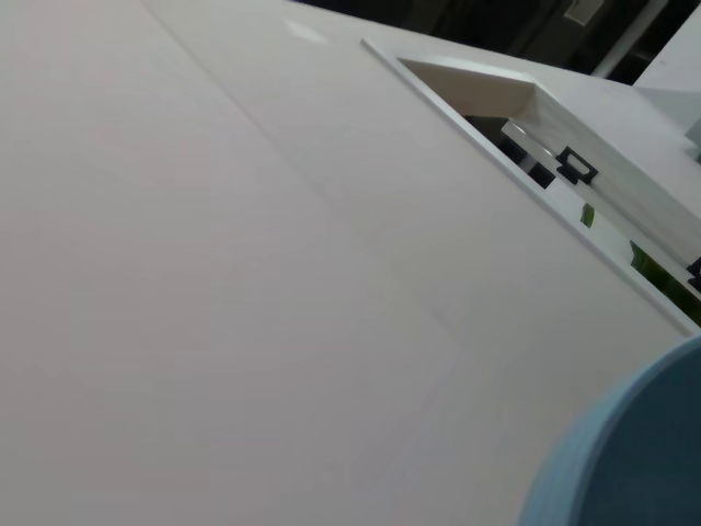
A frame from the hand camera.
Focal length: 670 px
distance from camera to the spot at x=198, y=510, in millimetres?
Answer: Approx. 452 millimetres
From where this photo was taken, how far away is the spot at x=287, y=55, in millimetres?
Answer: Approx. 1170 millimetres
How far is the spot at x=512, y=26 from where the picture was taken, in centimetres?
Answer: Approx. 588.4 centimetres
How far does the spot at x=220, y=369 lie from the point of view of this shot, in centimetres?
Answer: Approx. 54.1 centimetres
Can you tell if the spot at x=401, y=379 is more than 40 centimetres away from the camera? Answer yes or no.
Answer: Yes
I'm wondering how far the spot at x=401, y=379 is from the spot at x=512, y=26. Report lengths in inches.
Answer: Approx. 230.5 inches
